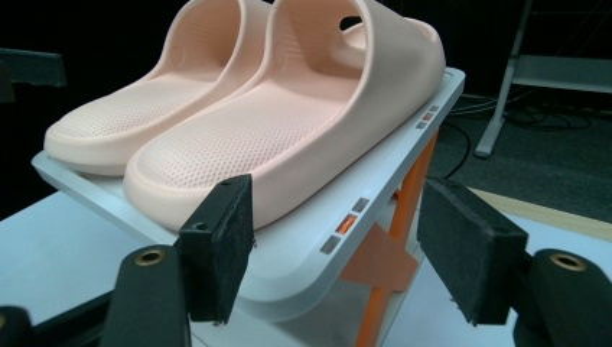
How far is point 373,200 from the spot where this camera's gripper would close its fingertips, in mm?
40

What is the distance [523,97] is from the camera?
1.850 meters

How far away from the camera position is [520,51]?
5.176 feet

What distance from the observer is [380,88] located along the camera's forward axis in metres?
0.175

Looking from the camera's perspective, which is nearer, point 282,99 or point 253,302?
point 253,302

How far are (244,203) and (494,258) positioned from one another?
6.2cm

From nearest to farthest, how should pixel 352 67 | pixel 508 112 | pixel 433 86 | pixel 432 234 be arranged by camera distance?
pixel 432 234, pixel 433 86, pixel 352 67, pixel 508 112

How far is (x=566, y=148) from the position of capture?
61.05 inches

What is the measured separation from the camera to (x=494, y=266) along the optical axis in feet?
0.221

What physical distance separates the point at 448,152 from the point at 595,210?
0.629m

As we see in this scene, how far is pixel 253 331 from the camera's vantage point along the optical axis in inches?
10.84

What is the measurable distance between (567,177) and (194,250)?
1778mm

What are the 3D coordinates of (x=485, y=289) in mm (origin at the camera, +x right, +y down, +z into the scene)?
(40, 26, 69)

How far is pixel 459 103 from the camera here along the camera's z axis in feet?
6.752

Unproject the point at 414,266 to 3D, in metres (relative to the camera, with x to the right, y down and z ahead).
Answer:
(0.102, 0.085, 0.288)

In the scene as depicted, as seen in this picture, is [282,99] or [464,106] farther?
[464,106]

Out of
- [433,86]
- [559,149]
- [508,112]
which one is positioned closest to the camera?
[433,86]

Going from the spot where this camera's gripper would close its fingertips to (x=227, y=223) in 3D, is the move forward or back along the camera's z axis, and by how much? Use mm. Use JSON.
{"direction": "back", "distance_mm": 39}

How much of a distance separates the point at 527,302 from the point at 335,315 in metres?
0.238

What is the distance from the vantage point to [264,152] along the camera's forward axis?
14.4 centimetres

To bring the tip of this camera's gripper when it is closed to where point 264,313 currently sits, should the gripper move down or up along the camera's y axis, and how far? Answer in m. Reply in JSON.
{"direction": "down", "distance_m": 0.042}

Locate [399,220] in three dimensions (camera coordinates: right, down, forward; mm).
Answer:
(63, 30, 208)

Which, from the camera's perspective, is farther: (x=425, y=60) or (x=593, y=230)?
(x=593, y=230)

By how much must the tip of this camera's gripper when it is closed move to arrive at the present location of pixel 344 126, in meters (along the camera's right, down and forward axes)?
(0.011, -0.033, 0.046)

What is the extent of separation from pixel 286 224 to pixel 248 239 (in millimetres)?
52

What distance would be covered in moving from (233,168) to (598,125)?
2.244m

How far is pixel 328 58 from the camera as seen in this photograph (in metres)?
0.254
